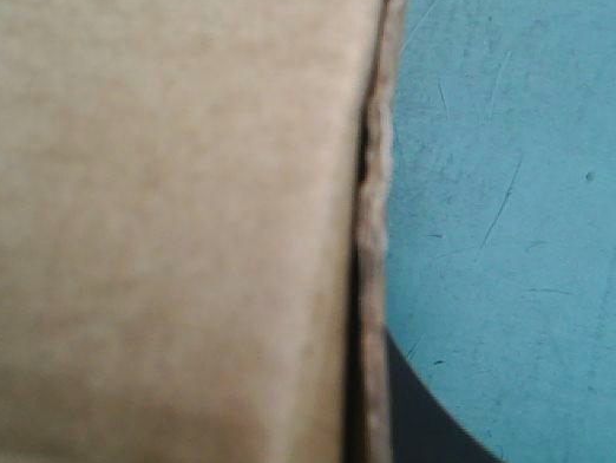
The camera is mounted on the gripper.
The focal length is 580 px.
(1) The spot at pixel 535,393 is how far from the camera? Roughly is fine.
Solution: Roughly 10in.
(2) The spot at pixel 499,386 is how far from the camera? Roughly is fine.
Solution: Roughly 10in.
(3) The spot at pixel 565,236 is how far from the camera? Roughly is fine.
Solution: Roughly 10in.
